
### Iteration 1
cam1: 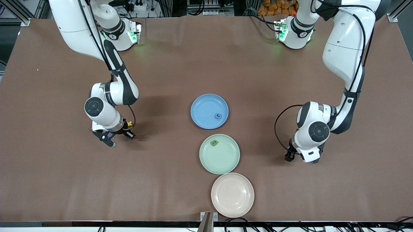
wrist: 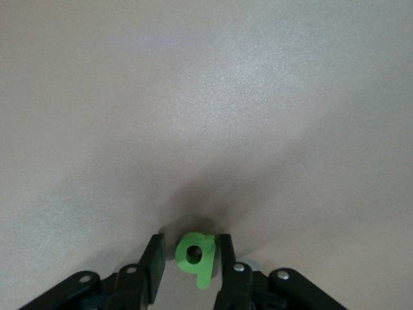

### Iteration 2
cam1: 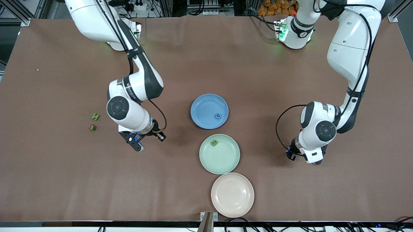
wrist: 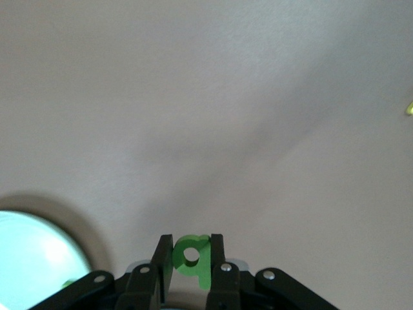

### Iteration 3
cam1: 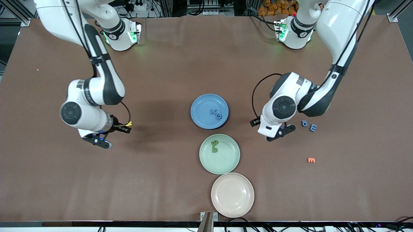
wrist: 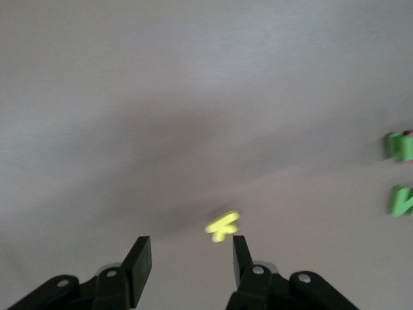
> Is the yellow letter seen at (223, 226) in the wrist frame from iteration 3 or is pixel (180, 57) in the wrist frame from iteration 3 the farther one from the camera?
yellow letter seen at (223, 226) in the wrist frame from iteration 3
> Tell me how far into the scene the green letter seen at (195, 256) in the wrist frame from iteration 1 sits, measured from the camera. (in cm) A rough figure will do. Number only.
16
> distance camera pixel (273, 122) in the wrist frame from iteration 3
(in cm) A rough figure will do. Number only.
24
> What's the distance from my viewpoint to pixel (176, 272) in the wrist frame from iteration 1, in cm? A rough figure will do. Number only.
16
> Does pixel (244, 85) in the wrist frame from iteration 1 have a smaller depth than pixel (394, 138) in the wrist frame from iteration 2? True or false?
true
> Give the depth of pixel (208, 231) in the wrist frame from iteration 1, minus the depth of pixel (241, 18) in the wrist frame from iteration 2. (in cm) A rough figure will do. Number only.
-8
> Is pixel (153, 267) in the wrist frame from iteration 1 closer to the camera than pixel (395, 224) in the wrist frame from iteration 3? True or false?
true
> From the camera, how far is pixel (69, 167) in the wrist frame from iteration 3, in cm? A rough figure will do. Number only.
25
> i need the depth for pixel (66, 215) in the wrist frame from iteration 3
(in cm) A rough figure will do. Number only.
26
